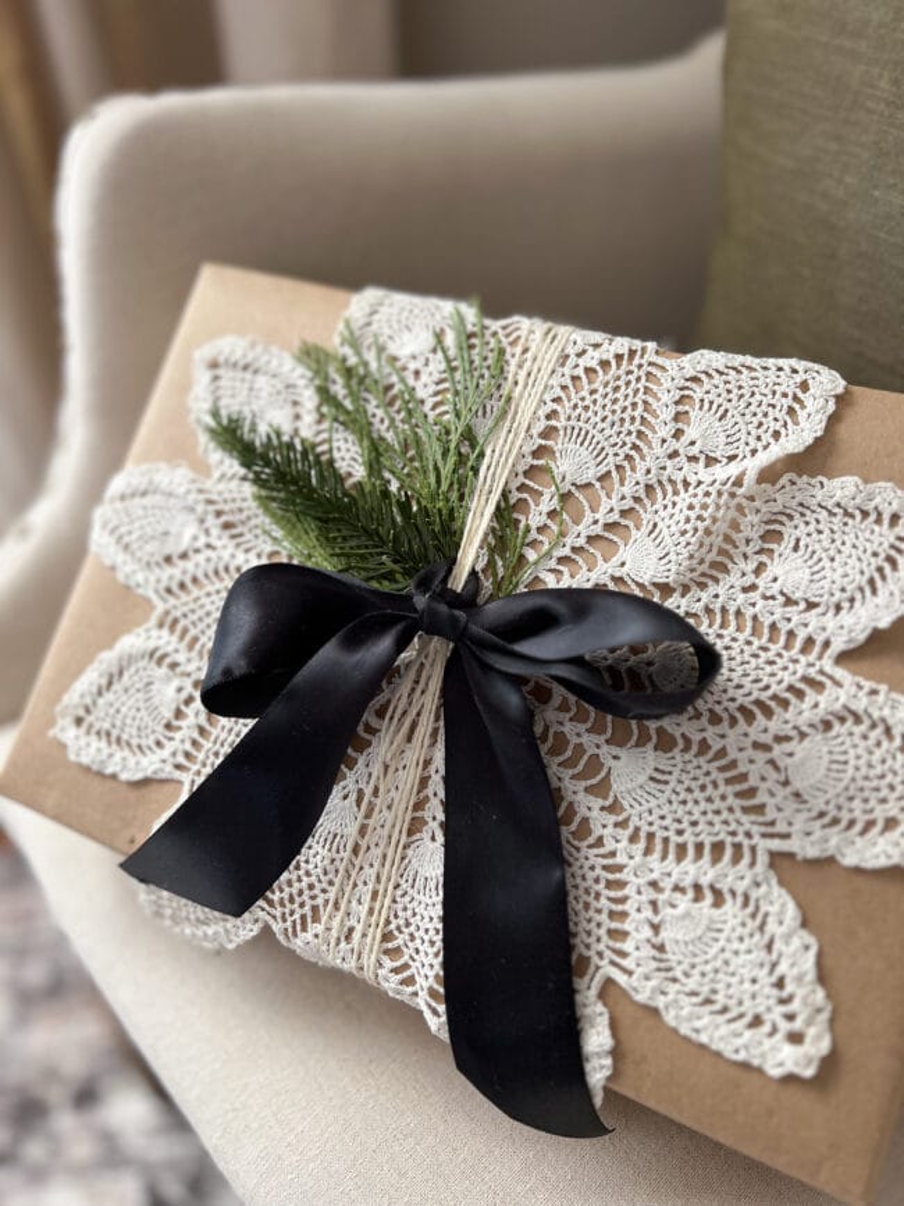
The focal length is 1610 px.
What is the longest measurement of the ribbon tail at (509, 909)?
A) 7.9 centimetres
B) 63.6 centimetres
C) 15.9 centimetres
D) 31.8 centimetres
C
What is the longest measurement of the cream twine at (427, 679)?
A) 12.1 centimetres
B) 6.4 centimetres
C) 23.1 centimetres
C
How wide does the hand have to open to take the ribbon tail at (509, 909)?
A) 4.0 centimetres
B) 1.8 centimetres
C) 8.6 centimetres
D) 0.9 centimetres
A
